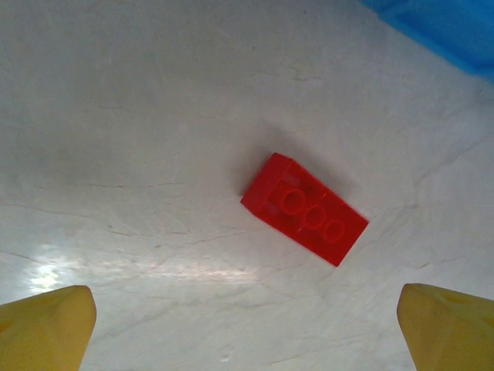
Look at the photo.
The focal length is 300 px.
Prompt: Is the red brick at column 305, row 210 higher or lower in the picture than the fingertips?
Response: The red brick at column 305, row 210 is higher in the picture.

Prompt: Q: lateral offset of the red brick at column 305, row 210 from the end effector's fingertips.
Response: Just about 0.030 m to the right.

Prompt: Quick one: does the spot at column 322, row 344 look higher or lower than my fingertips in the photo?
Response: The spot at column 322, row 344 is lower in the photo.

